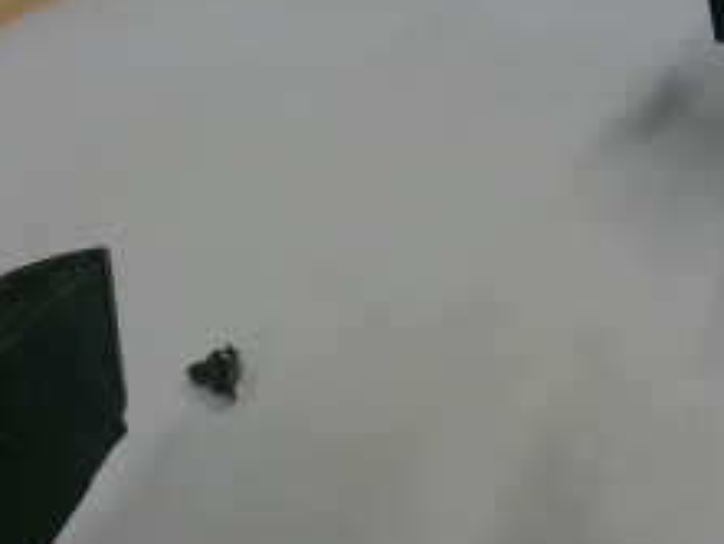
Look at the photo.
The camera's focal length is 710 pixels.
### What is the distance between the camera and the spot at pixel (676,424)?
about 7.9 inches

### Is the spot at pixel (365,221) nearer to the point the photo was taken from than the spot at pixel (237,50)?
yes

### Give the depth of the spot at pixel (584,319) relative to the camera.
about 9.0 inches

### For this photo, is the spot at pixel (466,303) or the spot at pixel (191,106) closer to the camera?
the spot at pixel (466,303)

